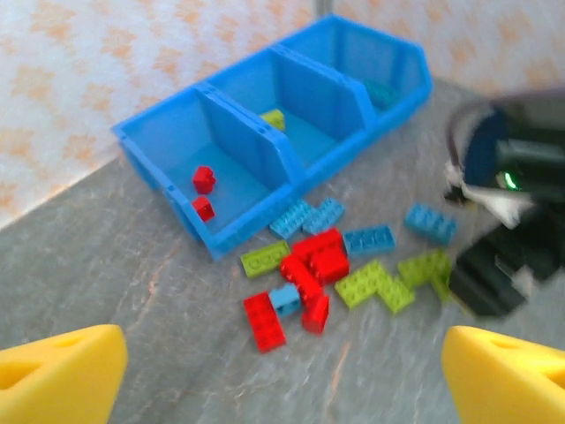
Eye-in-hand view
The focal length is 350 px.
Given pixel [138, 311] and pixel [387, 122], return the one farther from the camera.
pixel [387, 122]
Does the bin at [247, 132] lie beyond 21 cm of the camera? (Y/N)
Y
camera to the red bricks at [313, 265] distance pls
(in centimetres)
42.5 cm
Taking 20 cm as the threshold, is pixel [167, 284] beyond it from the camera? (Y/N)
Y
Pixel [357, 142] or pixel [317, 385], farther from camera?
pixel [357, 142]
